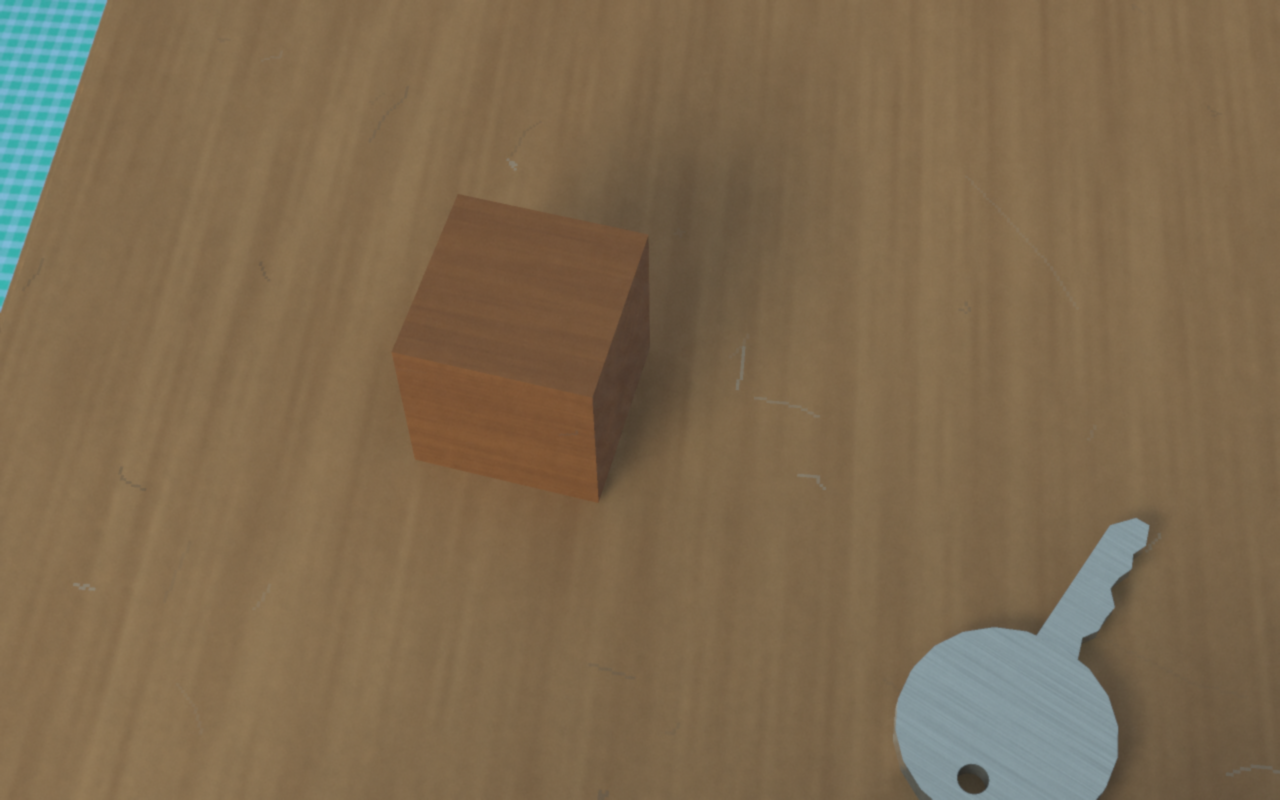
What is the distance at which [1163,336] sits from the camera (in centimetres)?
27.2

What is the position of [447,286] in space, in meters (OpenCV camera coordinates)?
(-0.025, -0.015, 0.245)

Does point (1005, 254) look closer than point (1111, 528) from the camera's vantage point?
No

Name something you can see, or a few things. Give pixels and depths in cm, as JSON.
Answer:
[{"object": "key", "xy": [1019, 698], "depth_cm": 23.8}]

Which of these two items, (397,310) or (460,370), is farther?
(397,310)

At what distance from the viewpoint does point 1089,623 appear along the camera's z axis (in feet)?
0.800

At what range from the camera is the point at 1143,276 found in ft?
0.910

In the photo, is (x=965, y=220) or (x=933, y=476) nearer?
(x=933, y=476)

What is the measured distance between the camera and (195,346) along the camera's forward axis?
0.273 metres

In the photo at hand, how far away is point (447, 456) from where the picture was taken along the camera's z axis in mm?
258

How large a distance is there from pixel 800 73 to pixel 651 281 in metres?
0.047

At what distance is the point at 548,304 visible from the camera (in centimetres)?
24.3

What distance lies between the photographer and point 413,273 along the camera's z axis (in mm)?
279

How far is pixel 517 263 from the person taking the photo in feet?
0.809

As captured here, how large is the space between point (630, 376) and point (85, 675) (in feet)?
0.270

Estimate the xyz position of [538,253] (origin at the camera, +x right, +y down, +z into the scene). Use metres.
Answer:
(-0.013, -0.019, 0.248)

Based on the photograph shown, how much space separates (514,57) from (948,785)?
137 mm

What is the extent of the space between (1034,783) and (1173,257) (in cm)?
8.9
